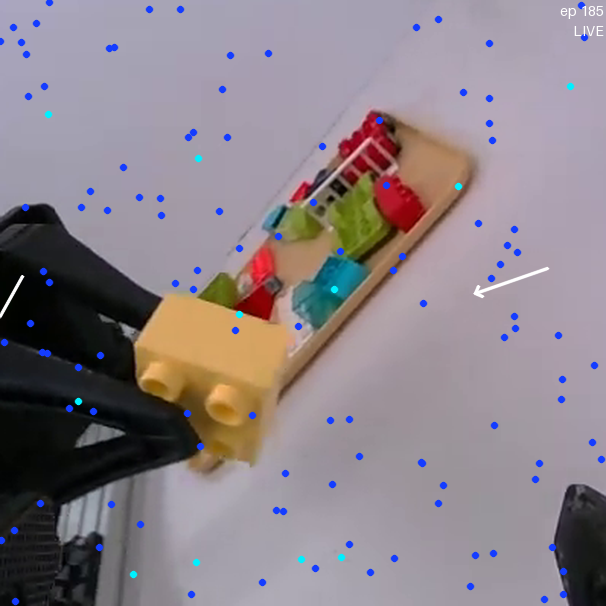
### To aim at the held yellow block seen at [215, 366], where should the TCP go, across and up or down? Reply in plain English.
To aim the arm at the held yellow block seen at [215, 366], jog it 0.02 meters left and 0.00 meters up.

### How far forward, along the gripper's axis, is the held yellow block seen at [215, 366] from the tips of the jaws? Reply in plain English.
The fingertips would draw level with the held yellow block seen at [215, 366] after a forward move of 0.04 meters.

